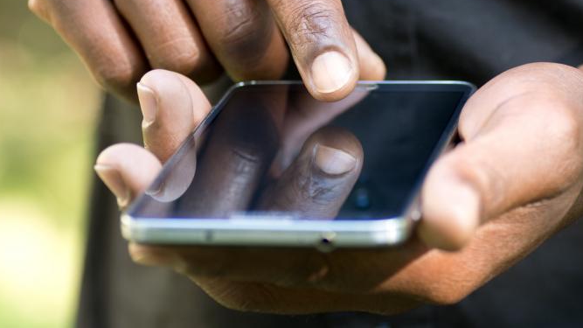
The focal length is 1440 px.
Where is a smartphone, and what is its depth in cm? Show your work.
Location: (302, 166)
Edges: (123, 213), (454, 129)
Size in pixels = √((454 - 123)² + (213 - 129)²) = 341 px
Actual size ≈ 8.5 cm
Depth = focal length · actual size / size in pixels = 1440 · 8.5 / 341 = 35.9 cm
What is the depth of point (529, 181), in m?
0.326
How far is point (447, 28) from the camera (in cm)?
42.5
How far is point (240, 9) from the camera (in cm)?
38.8
